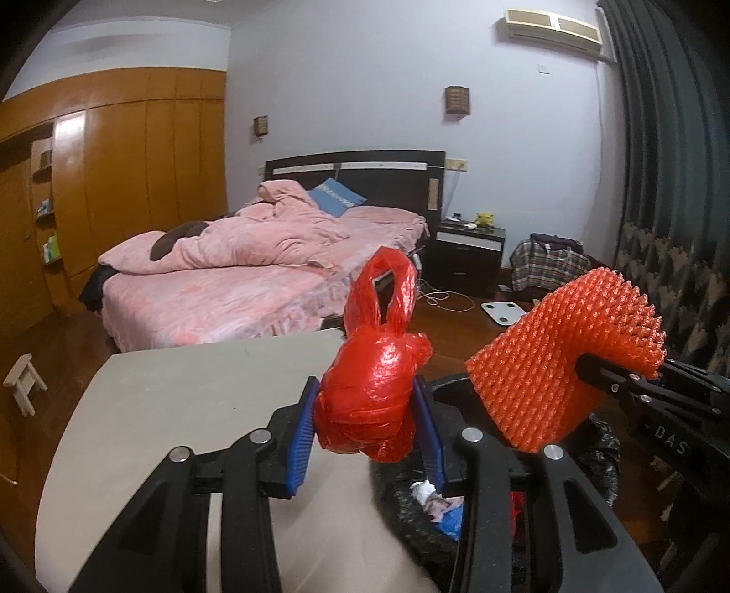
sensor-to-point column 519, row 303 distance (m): 1.80
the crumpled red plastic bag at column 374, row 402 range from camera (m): 0.10
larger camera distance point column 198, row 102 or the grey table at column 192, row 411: point column 198, row 102
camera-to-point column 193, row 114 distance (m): 2.25
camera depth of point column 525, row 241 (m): 1.72
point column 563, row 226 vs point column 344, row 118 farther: point column 344, row 118
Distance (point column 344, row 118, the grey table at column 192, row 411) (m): 2.61
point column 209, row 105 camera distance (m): 2.39
